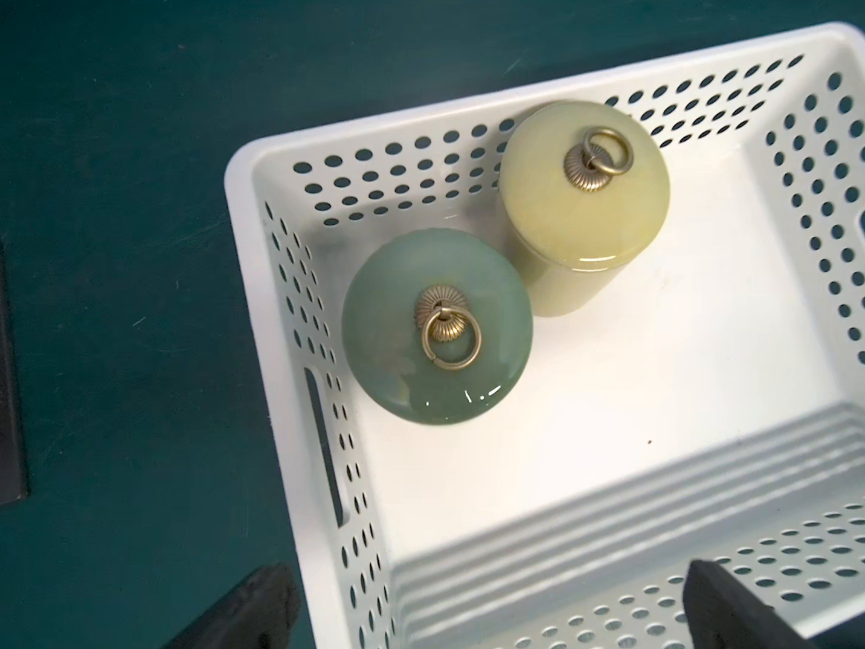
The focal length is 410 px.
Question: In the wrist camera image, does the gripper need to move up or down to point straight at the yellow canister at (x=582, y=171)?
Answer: up

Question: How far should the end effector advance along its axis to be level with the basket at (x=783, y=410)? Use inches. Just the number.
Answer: 5.9

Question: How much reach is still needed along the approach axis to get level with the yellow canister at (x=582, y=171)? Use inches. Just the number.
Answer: 4.7

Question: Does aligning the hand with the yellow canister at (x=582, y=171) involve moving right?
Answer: Yes

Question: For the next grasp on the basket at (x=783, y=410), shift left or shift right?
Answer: right

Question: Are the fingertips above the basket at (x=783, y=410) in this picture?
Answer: No

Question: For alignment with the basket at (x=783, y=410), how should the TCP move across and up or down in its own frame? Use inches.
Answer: right 7.4 and down 2.8

